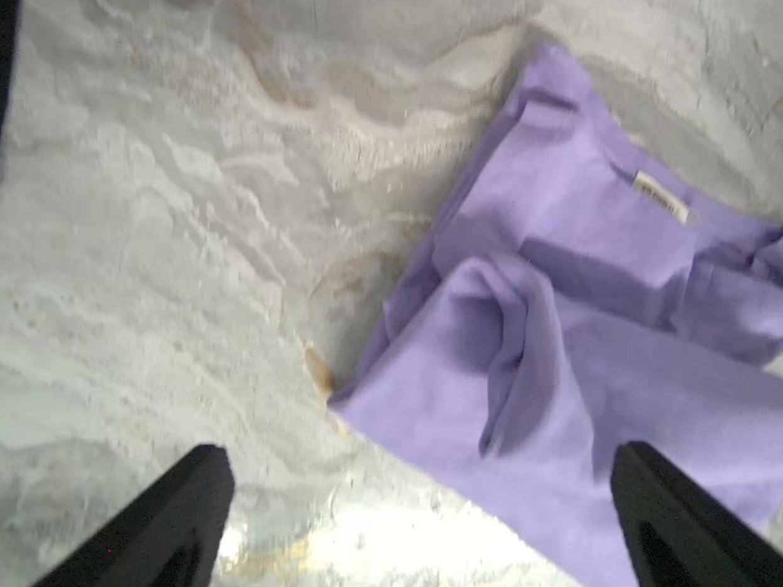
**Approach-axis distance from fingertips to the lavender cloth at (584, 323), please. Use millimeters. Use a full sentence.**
Along the gripper's pointing direction, the lavender cloth at (584, 323) lies ahead of the fingertips by 104 mm.

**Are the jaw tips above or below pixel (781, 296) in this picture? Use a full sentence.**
The jaw tips appear below pixel (781, 296) in the picture.

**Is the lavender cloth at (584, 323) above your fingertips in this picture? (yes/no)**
Yes.

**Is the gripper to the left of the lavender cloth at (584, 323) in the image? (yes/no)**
yes

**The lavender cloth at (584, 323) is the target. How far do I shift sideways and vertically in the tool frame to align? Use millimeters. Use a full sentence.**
The in-plane displacement from the gripper axis to the lavender cloth at (584, 323) amounts to 80 mm to the right and 43 mm down.

